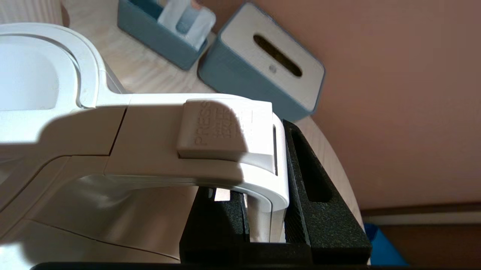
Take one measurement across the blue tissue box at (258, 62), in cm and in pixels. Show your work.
True span ≈ 17.2 cm
Opposite edges: (217, 36), (318, 101)
Span in pixels = √((318 - 217)² + (101 - 36)²) = 120 px
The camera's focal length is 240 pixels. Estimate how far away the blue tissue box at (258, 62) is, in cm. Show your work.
Distance from the camera = focal length × true span / span in pixels = 240 × 17.2 / 120 = 34.4 cm
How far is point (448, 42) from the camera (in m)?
0.33
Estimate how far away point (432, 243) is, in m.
0.65
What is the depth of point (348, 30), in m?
0.36
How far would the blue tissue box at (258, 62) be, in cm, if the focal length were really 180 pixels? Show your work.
Distance from the camera = focal length × true span / span in pixels = 180 × 17.2 / 120 = 25.8 cm
